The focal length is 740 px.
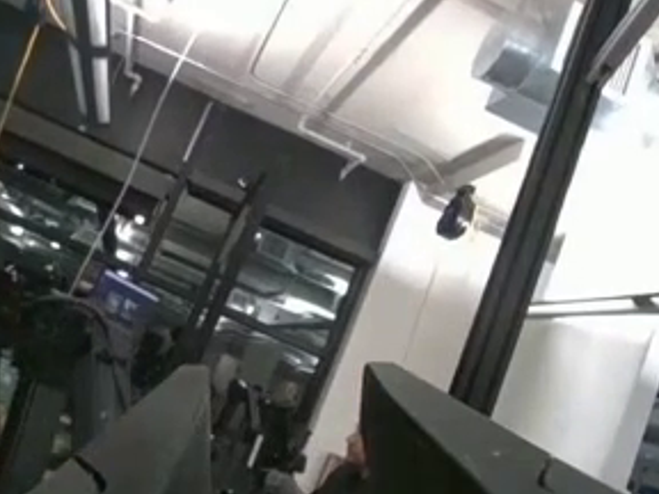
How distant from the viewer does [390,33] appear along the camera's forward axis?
12.236 ft

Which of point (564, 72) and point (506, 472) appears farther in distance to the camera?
point (564, 72)

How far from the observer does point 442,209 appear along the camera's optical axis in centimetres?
508.2

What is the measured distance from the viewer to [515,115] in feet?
11.02

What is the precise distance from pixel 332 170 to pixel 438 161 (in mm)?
755

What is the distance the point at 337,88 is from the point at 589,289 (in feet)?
5.78

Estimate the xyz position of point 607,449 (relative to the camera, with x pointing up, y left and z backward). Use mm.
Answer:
(-1183, -1595, -4517)

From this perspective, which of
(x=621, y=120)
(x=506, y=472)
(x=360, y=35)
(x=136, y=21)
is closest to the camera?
(x=506, y=472)

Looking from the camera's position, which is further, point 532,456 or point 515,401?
point 515,401

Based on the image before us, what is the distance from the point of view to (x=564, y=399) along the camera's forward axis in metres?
4.48

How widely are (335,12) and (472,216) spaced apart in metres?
1.75

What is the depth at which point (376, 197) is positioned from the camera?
17.438ft

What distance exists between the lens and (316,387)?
493.2cm

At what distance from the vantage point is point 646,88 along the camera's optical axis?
3.25 meters

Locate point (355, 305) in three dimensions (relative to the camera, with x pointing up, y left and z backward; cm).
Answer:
(-40.3, -16.3, -514.4)

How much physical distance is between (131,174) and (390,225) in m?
1.79

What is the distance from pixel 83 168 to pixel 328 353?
6.787 feet

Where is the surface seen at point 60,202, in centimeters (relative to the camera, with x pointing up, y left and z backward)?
(29.2, 175.7, -467.1)

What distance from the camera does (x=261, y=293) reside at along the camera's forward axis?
16.953 feet

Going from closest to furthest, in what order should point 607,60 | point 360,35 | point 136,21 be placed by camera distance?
point 607,60 < point 360,35 < point 136,21

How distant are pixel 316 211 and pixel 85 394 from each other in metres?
4.60

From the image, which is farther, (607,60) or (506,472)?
(607,60)

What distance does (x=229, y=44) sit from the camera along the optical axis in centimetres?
436.1
